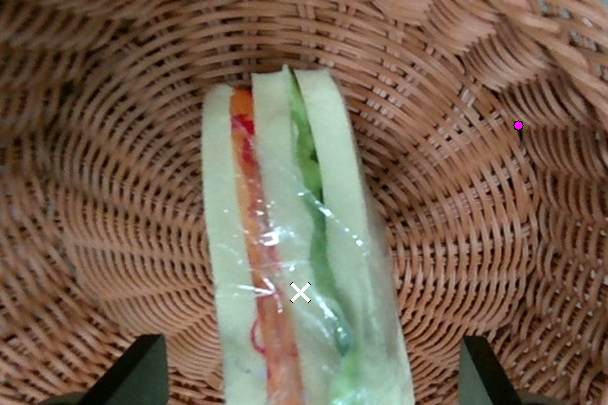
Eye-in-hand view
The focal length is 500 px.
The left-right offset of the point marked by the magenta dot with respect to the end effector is 0.074 m right.
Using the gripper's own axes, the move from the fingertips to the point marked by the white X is 0.004 m left, 0.024 m up and 0.017 m back.
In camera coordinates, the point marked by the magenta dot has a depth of 0.187 m.
